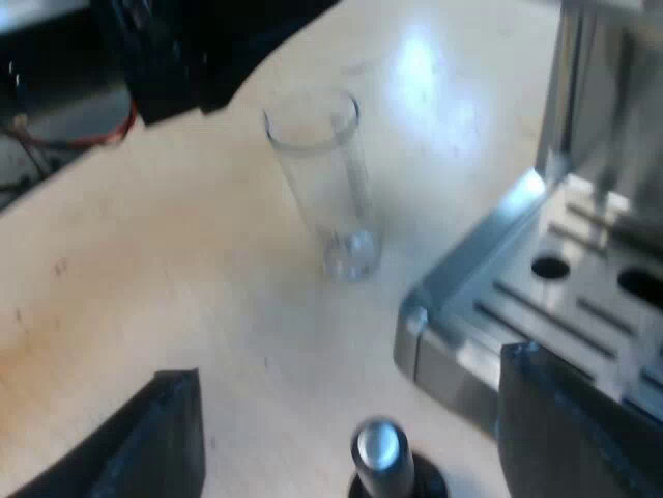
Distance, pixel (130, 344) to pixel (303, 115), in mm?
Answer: My estimate is 190 mm.
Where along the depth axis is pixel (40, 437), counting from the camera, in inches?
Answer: Approximately 15.3 in.
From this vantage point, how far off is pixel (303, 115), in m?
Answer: The depth is 0.368 m.
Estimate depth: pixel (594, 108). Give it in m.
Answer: 0.302 m, roughly.
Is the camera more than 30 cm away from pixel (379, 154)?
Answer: Yes.
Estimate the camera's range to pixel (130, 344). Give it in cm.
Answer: Estimated at 42.0 cm.
